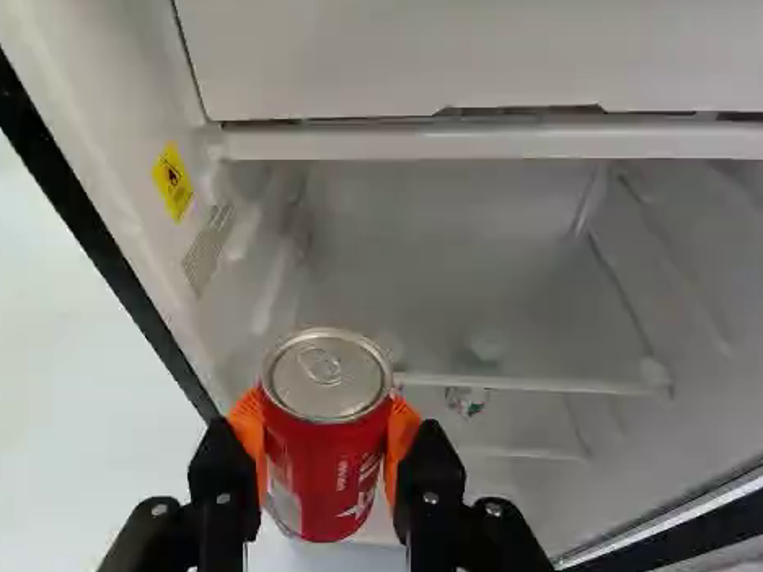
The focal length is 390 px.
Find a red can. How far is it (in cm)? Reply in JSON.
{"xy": [331, 481], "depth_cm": 14.1}
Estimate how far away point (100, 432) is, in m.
0.820
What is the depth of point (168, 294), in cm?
21.3
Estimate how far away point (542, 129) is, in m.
0.209
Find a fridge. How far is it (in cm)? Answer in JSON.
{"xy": [635, 136], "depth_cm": 20.3}
